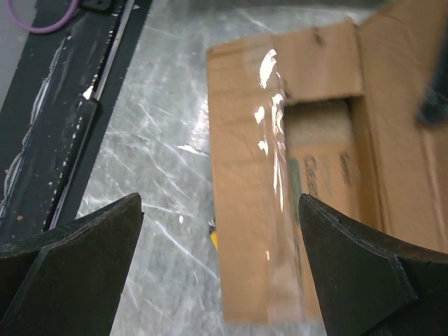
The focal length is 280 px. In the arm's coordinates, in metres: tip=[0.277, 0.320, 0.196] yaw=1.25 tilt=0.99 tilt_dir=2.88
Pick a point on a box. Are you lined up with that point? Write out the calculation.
Box: at (313, 108)
Spot straight below the gripper: (228, 200)
Offset right in the picture ≈ 0.064 m
Offset up in the picture ≈ 0.071 m
Picture right, in the arm's axes = (cos(yaw), sin(yaw)) = (cos(1.25), sin(1.25)) = (0.315, 0.949)
Picture up, in the arm's axes = (-sin(yaw), cos(yaw)) = (-0.949, 0.315)
Move = offset right * picture right + offset up * picture up = 0.064 * (0.315, 0.949) + 0.071 * (-0.949, 0.315) = (-0.047, 0.083) m
Target = tip + move = (0.277, 0.320) + (-0.047, 0.083) = (0.230, 0.403) m
Length of the move = sqrt((-0.047)^2 + 0.083^2) = 0.095 m
Lined up (within 0.02 m)? 0.095 >= 0.02, so no
